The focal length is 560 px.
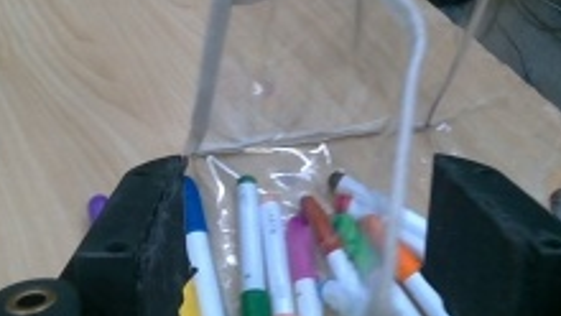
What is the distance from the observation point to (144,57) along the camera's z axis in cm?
46.3

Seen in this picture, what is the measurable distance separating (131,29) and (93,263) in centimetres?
44.5

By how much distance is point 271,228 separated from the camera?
35.8 centimetres

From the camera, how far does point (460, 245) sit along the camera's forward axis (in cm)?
8.8

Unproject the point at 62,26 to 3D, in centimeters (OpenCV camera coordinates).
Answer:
(-18.8, -11.3, 47.0)

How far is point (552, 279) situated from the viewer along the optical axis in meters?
0.071

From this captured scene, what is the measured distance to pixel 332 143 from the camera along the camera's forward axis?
0.435m

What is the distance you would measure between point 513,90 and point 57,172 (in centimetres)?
40.4

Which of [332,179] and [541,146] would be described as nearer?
[332,179]

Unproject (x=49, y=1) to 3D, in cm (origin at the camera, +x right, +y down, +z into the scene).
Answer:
(-20.7, -14.0, 48.8)

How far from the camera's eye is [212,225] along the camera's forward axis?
36.8cm

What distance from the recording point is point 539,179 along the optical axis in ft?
1.477

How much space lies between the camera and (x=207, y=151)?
0.403 m

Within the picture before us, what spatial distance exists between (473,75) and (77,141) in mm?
356

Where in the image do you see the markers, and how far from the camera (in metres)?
(253, 273), 0.335 metres

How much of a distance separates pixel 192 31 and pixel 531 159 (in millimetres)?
310

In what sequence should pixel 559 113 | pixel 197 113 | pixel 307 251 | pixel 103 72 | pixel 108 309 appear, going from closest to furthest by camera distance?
pixel 108 309 < pixel 197 113 < pixel 307 251 < pixel 103 72 < pixel 559 113

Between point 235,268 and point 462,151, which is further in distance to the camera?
point 462,151
